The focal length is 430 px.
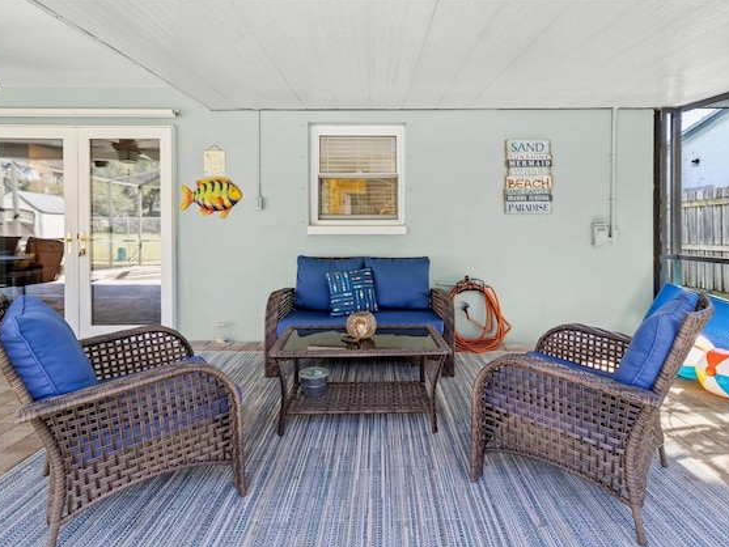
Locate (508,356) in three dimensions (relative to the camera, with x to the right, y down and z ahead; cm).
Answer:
(65, 37, 193)

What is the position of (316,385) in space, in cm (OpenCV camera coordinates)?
(-29, 69, 267)

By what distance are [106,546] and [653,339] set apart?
221 centimetres

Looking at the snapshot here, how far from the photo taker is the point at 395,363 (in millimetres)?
3870

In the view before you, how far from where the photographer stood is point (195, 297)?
460 cm

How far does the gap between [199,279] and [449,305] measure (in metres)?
2.65

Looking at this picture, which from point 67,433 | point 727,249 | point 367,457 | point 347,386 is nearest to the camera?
point 67,433

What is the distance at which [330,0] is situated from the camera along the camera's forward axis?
7.78 ft

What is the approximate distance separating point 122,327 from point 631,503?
4605 mm

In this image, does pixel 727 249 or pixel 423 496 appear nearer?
pixel 423 496

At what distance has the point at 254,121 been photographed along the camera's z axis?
14.7ft

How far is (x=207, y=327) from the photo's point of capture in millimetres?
4610

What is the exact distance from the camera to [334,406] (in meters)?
2.56

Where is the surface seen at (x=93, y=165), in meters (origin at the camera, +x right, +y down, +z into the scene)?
(-2.75, -1.10, 4.53)

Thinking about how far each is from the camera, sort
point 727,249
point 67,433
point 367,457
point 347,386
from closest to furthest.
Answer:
point 67,433, point 367,457, point 347,386, point 727,249

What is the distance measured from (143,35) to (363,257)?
8.36 ft

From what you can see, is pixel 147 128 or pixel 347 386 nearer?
pixel 347 386

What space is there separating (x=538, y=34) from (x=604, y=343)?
6.38 feet

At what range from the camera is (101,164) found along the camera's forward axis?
453 cm

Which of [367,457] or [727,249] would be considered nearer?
[367,457]

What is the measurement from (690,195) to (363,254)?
345 centimetres

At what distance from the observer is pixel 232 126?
14.7 feet

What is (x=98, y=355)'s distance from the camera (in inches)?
89.7
